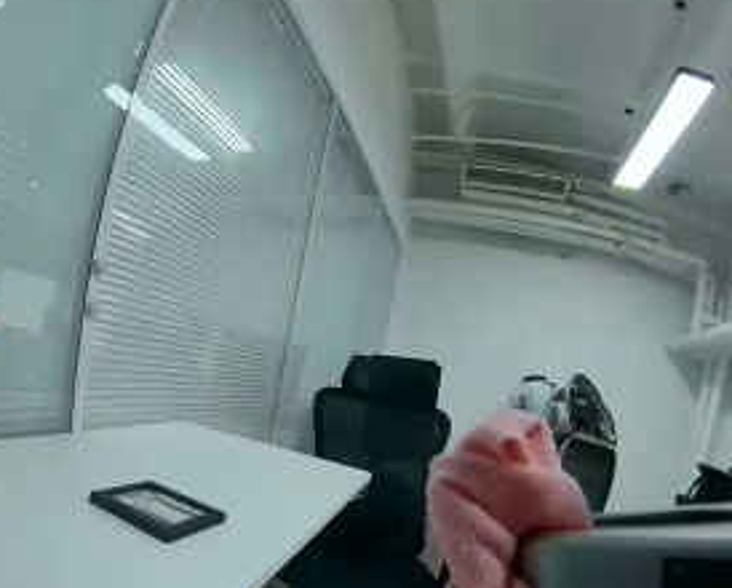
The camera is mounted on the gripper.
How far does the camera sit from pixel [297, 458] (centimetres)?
93 cm
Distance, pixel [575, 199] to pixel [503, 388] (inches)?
73 in
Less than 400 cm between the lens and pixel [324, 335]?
yep
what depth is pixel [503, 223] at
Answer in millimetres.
3917 mm
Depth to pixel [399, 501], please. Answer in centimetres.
133 cm
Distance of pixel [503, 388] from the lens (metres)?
3.64 m
